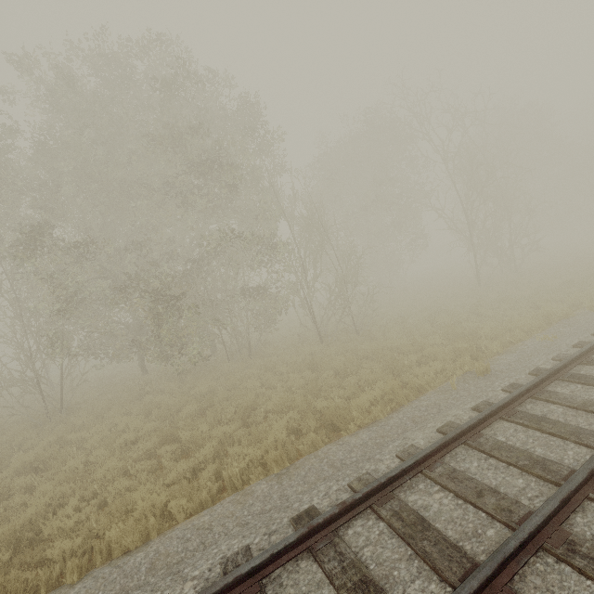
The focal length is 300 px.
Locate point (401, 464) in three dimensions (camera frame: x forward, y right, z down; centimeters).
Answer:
(443, 156, 250)

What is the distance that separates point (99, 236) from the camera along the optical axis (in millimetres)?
15922

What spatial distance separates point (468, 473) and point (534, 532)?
3.99 ft

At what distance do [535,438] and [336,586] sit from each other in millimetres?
3721

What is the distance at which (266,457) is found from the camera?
5738mm

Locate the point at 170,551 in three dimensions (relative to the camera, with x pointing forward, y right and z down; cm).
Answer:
(432, -184, 370)

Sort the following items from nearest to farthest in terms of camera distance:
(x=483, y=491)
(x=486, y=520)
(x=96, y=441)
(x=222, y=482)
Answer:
(x=486, y=520)
(x=483, y=491)
(x=222, y=482)
(x=96, y=441)

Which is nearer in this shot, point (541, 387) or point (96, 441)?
point (541, 387)

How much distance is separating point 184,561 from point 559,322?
12437 millimetres

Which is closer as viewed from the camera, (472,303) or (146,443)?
(146,443)

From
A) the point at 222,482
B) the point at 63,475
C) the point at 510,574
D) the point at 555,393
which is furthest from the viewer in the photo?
the point at 63,475

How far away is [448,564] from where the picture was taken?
3.07 m

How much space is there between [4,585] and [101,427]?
19.7 feet

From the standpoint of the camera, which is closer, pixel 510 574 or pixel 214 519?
pixel 510 574

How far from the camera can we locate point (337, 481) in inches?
187

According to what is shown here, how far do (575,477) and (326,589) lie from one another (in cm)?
318

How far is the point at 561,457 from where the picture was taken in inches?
164

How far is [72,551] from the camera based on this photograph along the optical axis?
5.37m

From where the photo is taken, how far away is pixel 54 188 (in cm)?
1338

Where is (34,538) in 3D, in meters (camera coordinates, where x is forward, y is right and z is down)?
(5.83, -5.15, 4.75)

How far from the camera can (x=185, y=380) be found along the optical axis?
14312 mm

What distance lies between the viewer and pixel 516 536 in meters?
3.02
